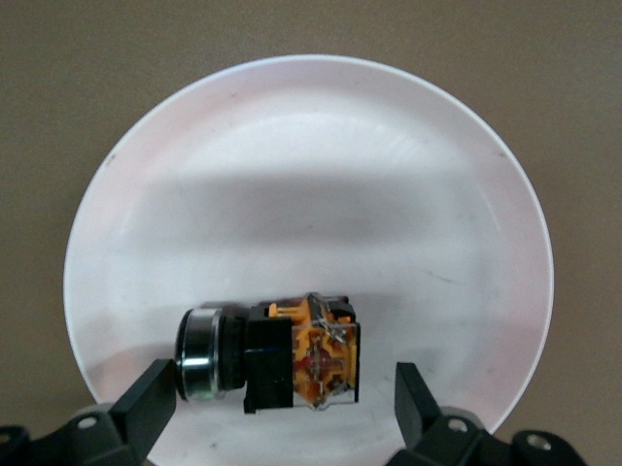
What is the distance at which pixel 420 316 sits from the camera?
164mm

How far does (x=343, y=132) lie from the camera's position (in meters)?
0.144

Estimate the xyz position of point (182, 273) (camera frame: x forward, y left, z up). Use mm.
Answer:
(155, 54, -16)

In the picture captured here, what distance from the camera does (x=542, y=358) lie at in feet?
0.567

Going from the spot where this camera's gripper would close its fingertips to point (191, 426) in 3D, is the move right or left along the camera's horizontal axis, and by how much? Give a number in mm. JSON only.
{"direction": "left", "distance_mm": 43}

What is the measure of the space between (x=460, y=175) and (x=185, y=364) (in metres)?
0.124

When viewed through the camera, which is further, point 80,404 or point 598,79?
point 80,404

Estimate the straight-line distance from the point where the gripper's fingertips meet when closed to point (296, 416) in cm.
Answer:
2.5

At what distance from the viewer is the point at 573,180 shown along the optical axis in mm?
156

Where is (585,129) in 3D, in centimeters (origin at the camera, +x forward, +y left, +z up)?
(15.2, -11.1, 4.3)

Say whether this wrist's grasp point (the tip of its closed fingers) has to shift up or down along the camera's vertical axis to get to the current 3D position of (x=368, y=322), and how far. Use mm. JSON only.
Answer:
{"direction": "up", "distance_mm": 21}

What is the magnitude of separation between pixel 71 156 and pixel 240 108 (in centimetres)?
7.0

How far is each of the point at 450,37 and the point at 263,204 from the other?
3.78 inches

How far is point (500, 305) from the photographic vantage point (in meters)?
0.158

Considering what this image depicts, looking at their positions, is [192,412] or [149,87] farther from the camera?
[192,412]

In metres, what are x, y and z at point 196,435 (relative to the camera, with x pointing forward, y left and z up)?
(0.165, 0.052, -0.089)

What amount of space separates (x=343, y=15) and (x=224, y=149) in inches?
2.62

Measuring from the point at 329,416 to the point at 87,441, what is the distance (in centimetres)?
10.4

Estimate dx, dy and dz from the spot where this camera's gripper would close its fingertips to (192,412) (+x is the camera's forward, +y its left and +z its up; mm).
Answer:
(2, 43, -19)

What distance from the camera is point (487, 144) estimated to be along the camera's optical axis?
0.134 m

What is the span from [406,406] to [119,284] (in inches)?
4.67

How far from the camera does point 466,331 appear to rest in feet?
0.540

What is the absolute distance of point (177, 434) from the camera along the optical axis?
16.2 centimetres

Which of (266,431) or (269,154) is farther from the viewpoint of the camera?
(266,431)

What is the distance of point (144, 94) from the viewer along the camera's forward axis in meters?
0.141
